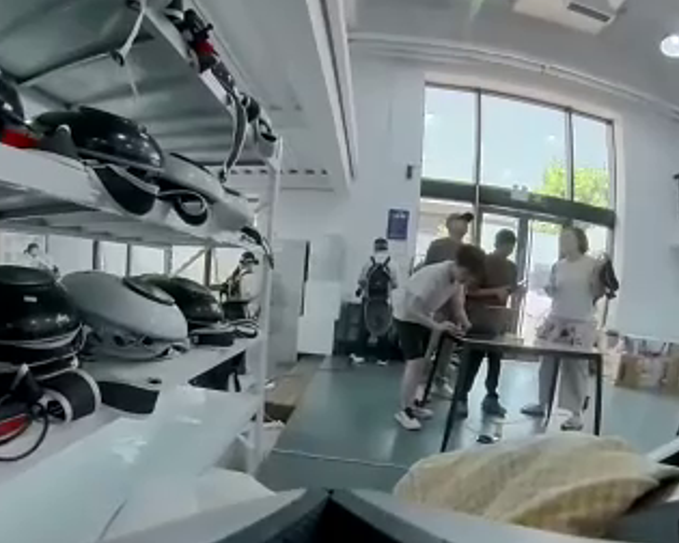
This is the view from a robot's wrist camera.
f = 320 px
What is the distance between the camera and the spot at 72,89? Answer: About 81.1 centimetres from the camera.
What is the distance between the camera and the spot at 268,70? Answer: About 238.5 centimetres from the camera.
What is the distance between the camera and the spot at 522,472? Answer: About 12.4 centimetres from the camera.
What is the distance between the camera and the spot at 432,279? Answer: About 223.2 centimetres from the camera.
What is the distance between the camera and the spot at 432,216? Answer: About 480.0 centimetres from the camera.
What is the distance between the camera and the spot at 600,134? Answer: About 469.9 centimetres from the camera.
